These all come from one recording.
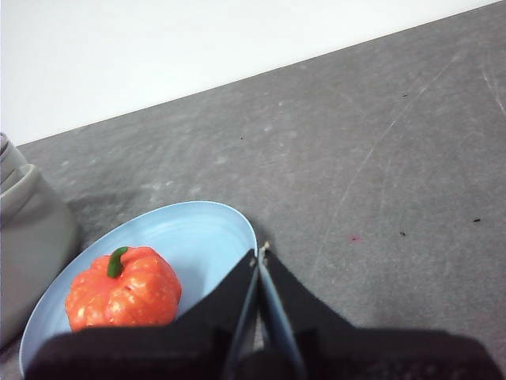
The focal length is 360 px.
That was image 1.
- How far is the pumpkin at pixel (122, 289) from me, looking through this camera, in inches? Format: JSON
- {"answer_in": 9.6}
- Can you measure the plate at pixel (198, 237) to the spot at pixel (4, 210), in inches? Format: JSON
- {"answer_in": 6.3}
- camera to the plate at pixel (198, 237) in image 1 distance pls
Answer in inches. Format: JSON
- {"answer_in": 13.9}
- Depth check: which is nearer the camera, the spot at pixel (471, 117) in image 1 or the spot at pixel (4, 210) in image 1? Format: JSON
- {"answer": "spot at pixel (4, 210) in image 1"}
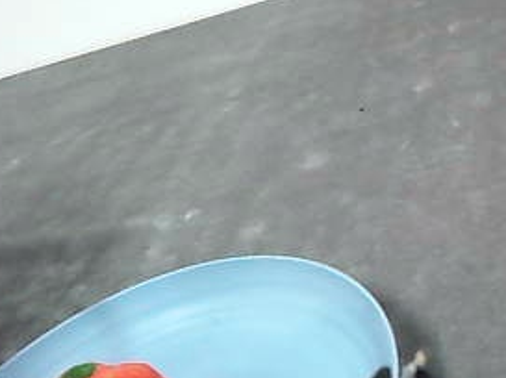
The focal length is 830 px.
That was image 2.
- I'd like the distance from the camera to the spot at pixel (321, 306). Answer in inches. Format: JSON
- {"answer_in": 13.5}
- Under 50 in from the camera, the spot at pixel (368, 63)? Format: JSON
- {"answer": true}
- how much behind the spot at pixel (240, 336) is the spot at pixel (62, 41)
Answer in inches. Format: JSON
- {"answer_in": 20.8}
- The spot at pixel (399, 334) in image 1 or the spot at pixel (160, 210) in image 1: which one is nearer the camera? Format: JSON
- {"answer": "spot at pixel (399, 334) in image 1"}
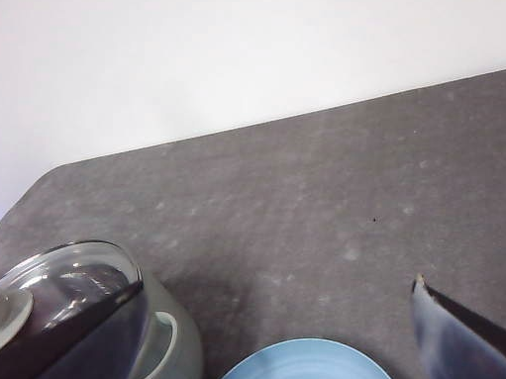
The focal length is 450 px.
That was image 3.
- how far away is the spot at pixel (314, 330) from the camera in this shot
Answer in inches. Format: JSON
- {"answer_in": 17.6}
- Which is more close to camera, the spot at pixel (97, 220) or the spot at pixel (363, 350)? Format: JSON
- {"answer": "spot at pixel (363, 350)"}
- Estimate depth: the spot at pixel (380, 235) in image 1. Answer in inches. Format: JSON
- {"answer_in": 11.2}
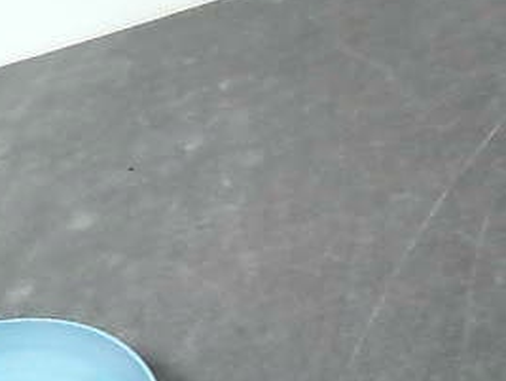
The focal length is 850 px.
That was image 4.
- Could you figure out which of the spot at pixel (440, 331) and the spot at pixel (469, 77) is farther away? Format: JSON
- {"answer": "spot at pixel (469, 77)"}
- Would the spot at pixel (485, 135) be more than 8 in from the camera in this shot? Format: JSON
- {"answer": true}
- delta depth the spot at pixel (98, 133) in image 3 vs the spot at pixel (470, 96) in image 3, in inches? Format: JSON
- {"answer_in": 13.9}
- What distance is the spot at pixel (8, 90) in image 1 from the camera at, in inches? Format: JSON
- {"answer_in": 32.8}
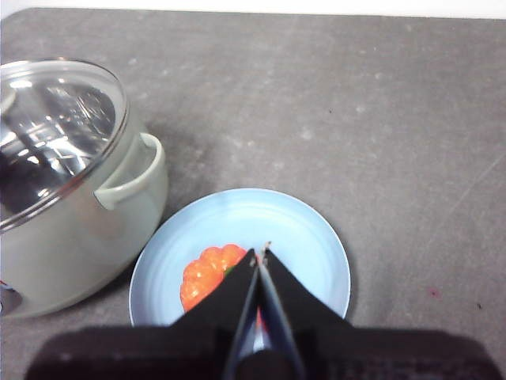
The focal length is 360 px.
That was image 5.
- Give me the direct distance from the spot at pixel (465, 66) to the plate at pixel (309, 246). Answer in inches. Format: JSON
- {"answer_in": 15.2}
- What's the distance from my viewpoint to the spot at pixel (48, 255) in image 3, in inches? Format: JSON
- {"answer_in": 19.2}
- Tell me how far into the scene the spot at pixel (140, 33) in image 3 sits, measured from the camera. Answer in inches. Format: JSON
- {"answer_in": 31.4}
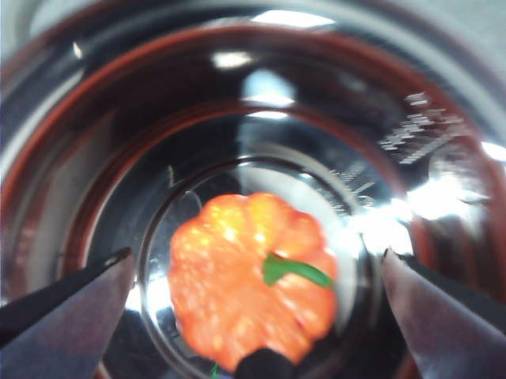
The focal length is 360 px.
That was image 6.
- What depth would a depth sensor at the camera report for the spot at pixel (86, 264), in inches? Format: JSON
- {"answer_in": 6.8}
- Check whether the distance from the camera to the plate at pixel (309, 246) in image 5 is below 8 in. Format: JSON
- {"answer": false}
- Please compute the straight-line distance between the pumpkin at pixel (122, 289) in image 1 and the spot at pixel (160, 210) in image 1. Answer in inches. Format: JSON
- {"answer_in": 5.6}
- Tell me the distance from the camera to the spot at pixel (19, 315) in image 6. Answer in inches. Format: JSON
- {"answer_in": 2.6}
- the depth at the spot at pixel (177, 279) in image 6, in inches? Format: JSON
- {"answer_in": 5.8}
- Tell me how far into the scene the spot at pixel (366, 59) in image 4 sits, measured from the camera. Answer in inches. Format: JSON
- {"answer_in": 21.9}
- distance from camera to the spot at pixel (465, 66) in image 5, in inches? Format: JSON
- {"answer_in": 20.8}
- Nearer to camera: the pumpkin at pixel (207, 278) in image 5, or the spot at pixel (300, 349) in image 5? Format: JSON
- {"answer": "spot at pixel (300, 349) in image 5"}
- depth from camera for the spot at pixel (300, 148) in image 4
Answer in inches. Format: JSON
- {"answer_in": 18.8}
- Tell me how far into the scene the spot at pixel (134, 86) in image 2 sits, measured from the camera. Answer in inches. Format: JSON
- {"answer_in": 29.0}
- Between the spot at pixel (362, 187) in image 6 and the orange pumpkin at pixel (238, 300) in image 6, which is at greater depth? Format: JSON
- {"answer": "spot at pixel (362, 187) in image 6"}
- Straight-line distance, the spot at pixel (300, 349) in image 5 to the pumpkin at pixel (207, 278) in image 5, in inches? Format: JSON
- {"answer_in": 9.2}
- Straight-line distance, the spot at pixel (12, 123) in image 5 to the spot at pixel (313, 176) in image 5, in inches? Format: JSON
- {"answer_in": 14.0}
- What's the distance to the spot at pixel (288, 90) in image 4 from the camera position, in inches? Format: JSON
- {"answer_in": 21.8}
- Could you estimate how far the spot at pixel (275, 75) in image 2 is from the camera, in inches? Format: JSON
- {"answer_in": 24.7}
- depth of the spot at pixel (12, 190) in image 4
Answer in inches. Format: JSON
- {"answer_in": 21.4}
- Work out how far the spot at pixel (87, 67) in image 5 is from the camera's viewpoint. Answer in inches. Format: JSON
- {"answer_in": 14.7}
